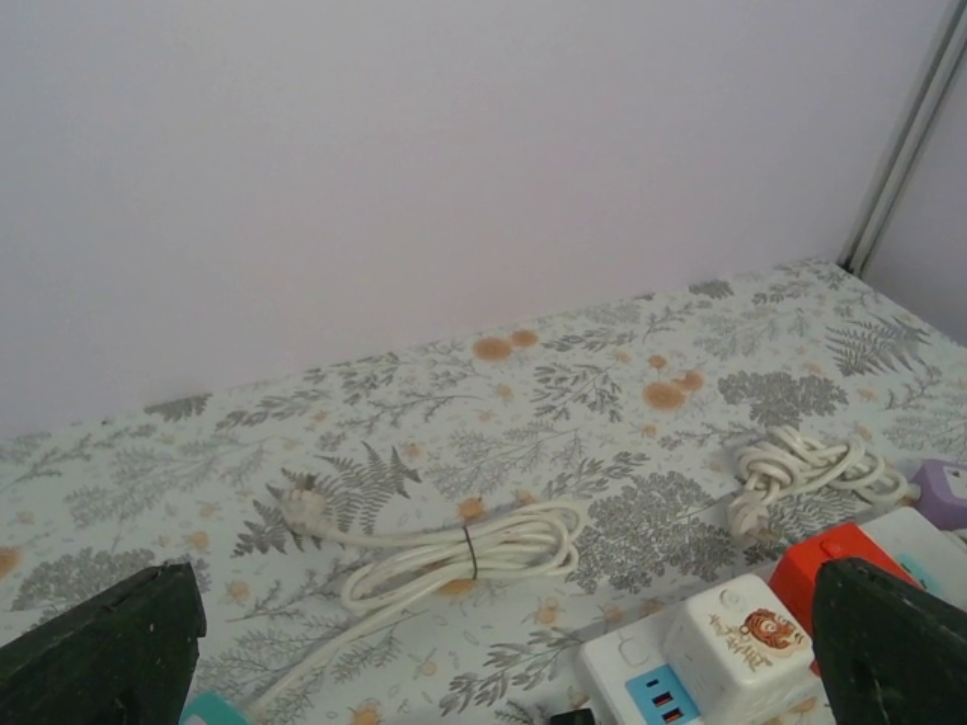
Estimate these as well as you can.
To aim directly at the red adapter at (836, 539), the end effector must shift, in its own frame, down.
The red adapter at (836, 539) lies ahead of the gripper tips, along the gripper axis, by 255 millimetres.
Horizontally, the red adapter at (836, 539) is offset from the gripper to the right.
